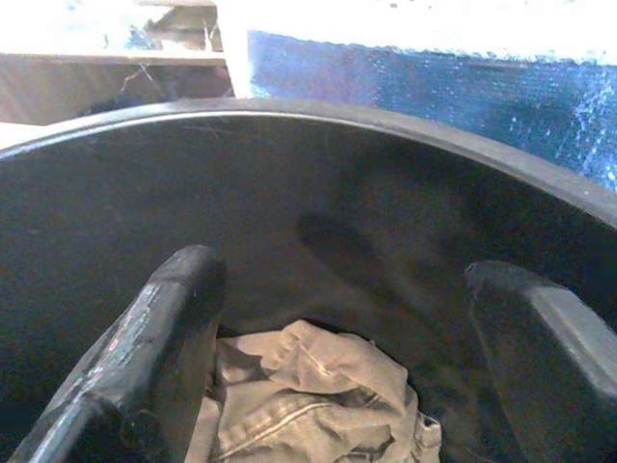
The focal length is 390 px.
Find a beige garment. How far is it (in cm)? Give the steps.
Position in the image: (308, 405)
Edge pixels: (210, 391), (415, 391)
Size in pixels = 415 - 210 = 205 px
Physical size ≈ 11.8 cm
Distance from the camera = focal length · physical size / size in pixels = 390 · 11.8 / 205 = 22.4 cm
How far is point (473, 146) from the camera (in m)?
0.12
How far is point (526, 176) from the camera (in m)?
0.11
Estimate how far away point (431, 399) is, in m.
0.22
